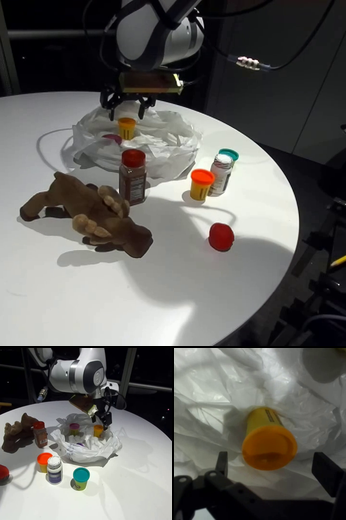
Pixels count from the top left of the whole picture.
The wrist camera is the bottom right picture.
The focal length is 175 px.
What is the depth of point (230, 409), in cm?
18.3
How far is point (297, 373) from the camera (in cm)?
17.0
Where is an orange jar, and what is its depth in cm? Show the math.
Location: (268, 439)
Endpoints: (243, 457), (283, 426)
Apparent span = √((283 - 243)² + (457 - 426)²) = 51 px
Actual span ≈ 4.7 cm
Distance from the camera = focal length · actual span / apparent span = 175 · 4.7 / 51 = 16.1 cm
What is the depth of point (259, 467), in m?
0.17
